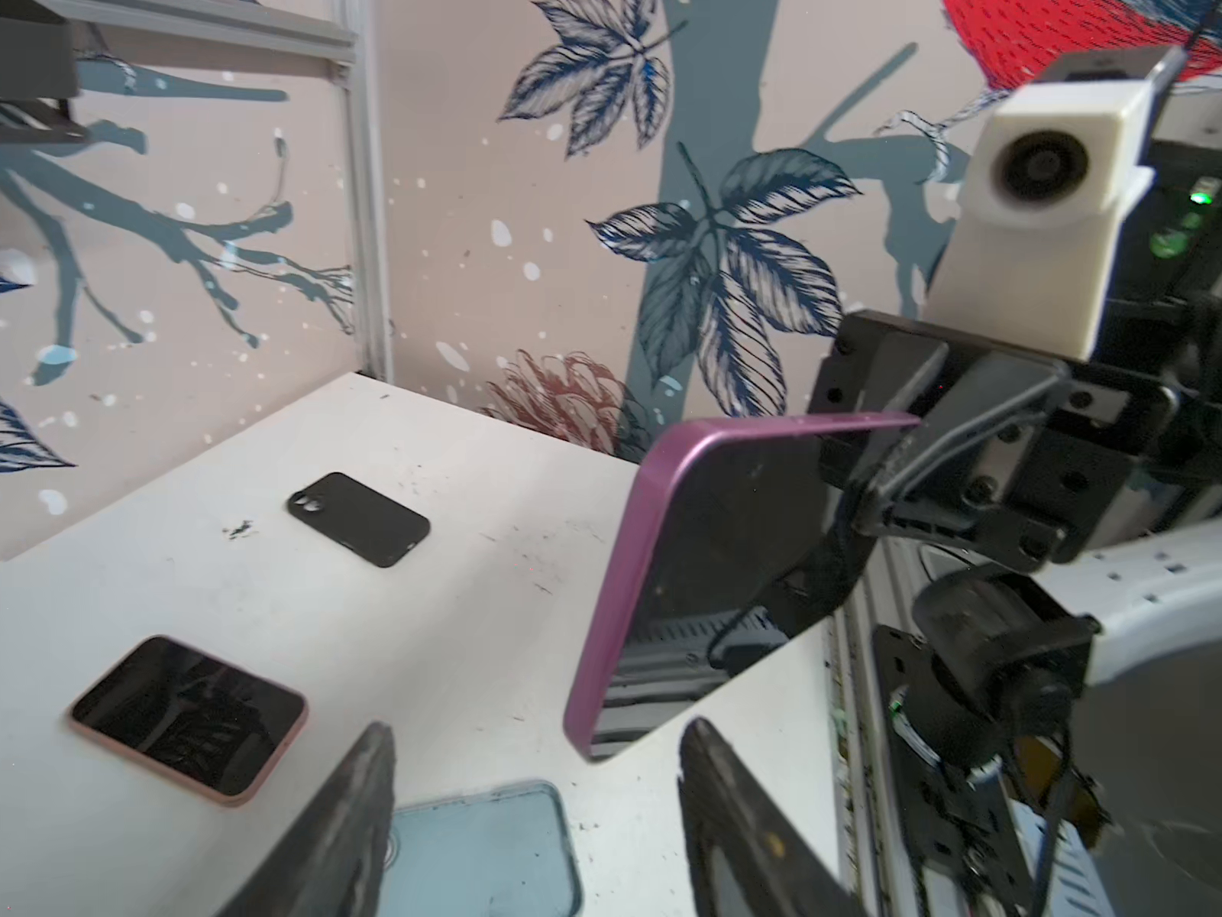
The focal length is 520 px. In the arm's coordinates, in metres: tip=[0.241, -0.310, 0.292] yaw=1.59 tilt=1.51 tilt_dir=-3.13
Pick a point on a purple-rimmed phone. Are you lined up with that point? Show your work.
Purple-rimmed phone: at (730, 494)
Going straight down, the gripper lands: below the image
Gap right in the image ≈ 0.033 m
Gap up in the image ≈ 0.021 m
Image right, in the arm's axes = (cos(yaw), sin(yaw)) = (cos(1.59), sin(1.59)) = (-0.019, 1.000)
Image up, in the arm's axes = (-sin(yaw), cos(yaw)) = (-1.000, -0.019)
Move = gap right · image right + gap up · image up = 0.033 · (-0.019, 1.000) + 0.021 · (-1.000, -0.019) = (-0.022, 0.033) m
Goal = tip + move = (0.241, -0.310) + (-0.022, 0.033) = (0.219, -0.277) m
Length of the move = √((-0.022)² + 0.033²) = 0.040 m
Lined up (within 0.02 m)? 0.040 ≥ 0.02, so no
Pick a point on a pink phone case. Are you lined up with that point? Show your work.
Pink phone case: at (694, 437)
Going straight down, the gripper lands: below the image
Gap right in the image ≈ 0.022 m
Gap up in the image ≈ 0.017 m
Image right, in the arm's axes = (cos(yaw), sin(yaw)) = (cos(1.59), sin(1.59)) = (-0.019, 1.000)
Image up, in the arm's axes = (-sin(yaw), cos(yaw)) = (-1.000, -0.019)
Move = gap right · image right + gap up · image up = 0.022 · (-0.019, 1.000) + 0.017 · (-1.000, -0.019) = (-0.017, 0.022) m
Goal = tip + move = (0.241, -0.310) + (-0.017, 0.022) = (0.224, -0.288) m
Length of the move = √((-0.017)² + 0.022²) = 0.028 m
Lined up (within 0.02 m)? 0.028 ≥ 0.02, so no
